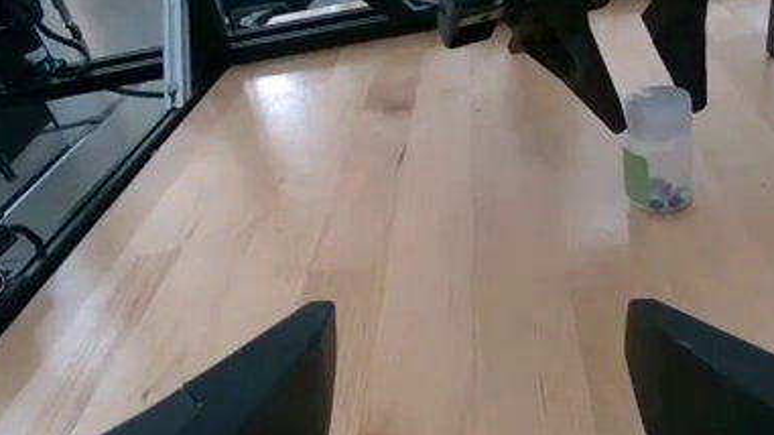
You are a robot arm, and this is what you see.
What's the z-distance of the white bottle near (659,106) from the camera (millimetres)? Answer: 328
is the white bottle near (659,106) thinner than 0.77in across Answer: no
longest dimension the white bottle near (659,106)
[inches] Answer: 2.7
